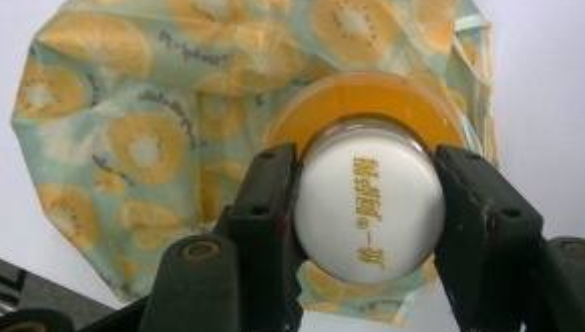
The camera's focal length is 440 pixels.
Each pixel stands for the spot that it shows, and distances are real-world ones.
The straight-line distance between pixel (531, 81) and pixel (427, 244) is 0.25 m.
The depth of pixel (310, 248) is 0.09 m.
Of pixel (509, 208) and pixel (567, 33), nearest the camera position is pixel (509, 208).
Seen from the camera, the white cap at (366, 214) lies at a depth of 0.09 m.
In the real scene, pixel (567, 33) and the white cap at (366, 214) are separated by 0.28 m, point to point.
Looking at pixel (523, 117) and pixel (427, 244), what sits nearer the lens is pixel (427, 244).
